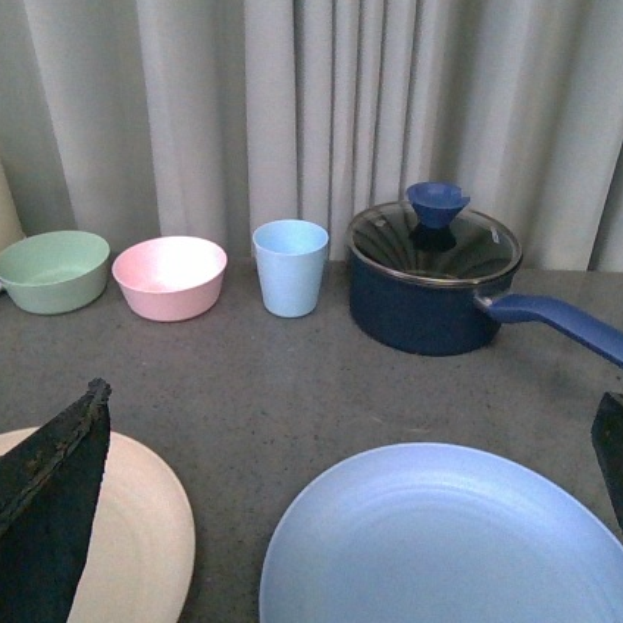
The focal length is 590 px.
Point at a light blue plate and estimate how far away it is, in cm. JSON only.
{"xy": [413, 534], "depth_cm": 38.2}
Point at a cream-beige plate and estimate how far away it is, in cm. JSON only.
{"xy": [140, 563], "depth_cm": 35.8}
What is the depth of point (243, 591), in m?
0.357
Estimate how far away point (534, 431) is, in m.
0.472
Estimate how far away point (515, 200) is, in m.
0.670
